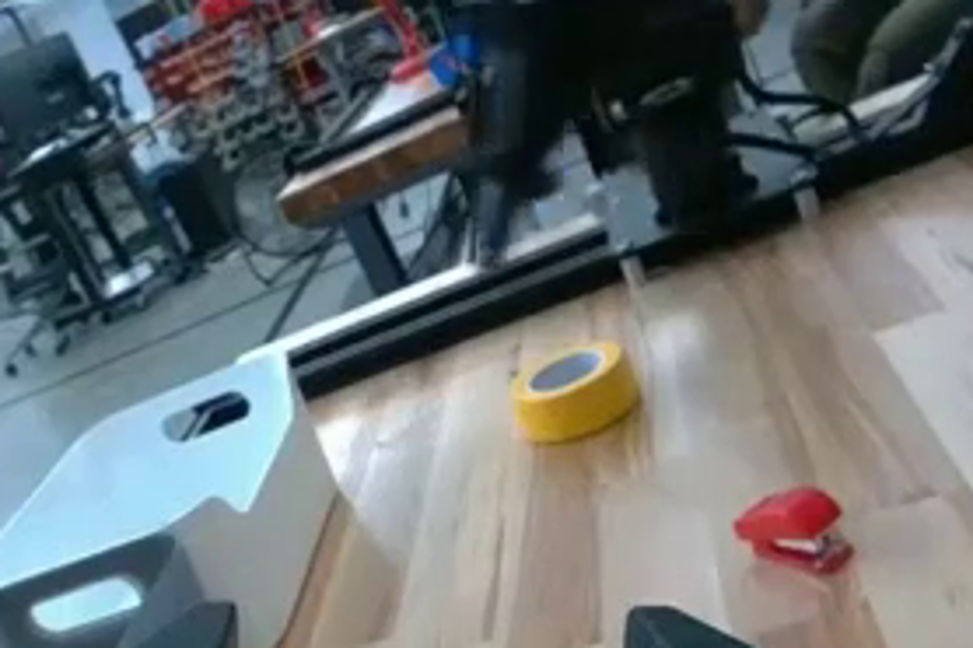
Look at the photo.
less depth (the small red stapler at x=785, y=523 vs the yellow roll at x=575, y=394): the small red stapler
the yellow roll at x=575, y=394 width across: 6.2 cm
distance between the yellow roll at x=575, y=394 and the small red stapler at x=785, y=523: 17.5 cm
